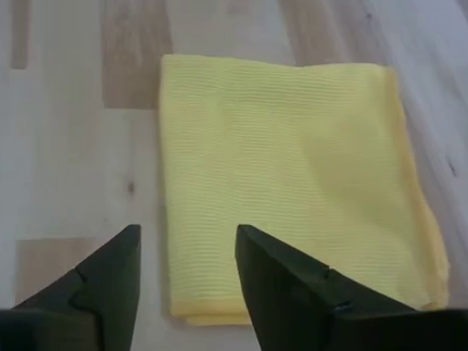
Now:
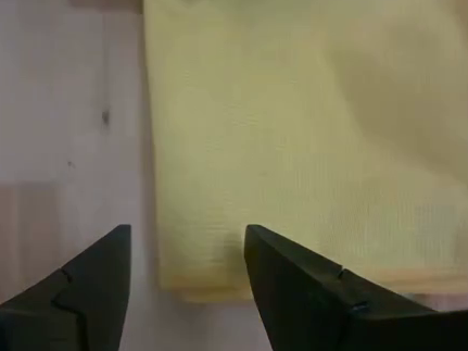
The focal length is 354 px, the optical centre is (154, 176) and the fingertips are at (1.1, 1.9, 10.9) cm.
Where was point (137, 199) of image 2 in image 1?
[153, 250]
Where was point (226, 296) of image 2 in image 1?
[224, 320]
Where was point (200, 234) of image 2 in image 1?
[201, 266]
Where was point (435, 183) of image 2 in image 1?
[380, 236]
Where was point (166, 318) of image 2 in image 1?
[175, 341]
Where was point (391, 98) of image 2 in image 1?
[341, 168]
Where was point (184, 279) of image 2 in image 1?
[188, 304]
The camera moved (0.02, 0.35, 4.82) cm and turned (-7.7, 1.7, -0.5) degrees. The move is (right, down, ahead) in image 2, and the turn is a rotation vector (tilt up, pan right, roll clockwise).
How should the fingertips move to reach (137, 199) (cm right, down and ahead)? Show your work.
In image 1: (153, 250)
Lens distortion: small
Corrected for the turn = (153, 250) rotated by (7.7, -1.7, 0.5) degrees = (142, 201)
Parallax in x = 142 - 137 = 5 px, too small to triangulate
Depth ≈ 13.2 cm
Right of the camera = (x - centre x) × depth / focal length = (137 - 154) × 13.2 / 354 = -0.6 cm
Down from the camera = (y - centre y) × depth / focal length = (199 - 176) × 13.2 / 354 = 0.9 cm
Offset = (right, down, depth) - fingertips = (-0.6, 0.9, 13.2) - (1.1, 1.9, 10.9) = (-1.7, -1.0, 2.3) cm
Would closing now pinch that exact spot? no
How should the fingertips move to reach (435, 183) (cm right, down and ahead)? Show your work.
In image 1: (380, 236)
Lens distortion: small
Corrected for the turn = (380, 236) rotated by (7.7, -1.7, 0.5) degrees = (362, 189)
Parallax in x = 362 - 435 = -73 px
Pixels from centre = 362 - 154 = 208 px
Depth = (focal length × move right - pixels from centre × move ahead) / parallax = (354 × 0.02 - 208 × 4.82) / (-73) = (7.08 - 1002.56) / (-73) = -995.48 / (-73) = 13.6 cm
Right of the camera ≈ 11.0 cm
Down from the camera ≈ 0.3 cm
Offset = (right, down, depth) - fingertips = (11.0, 0.3, 13.6) - (1.1, 1.9, 10.9) = (9.9, -1.6, 2.7) cm
Would closing now pinch that exact spot? no
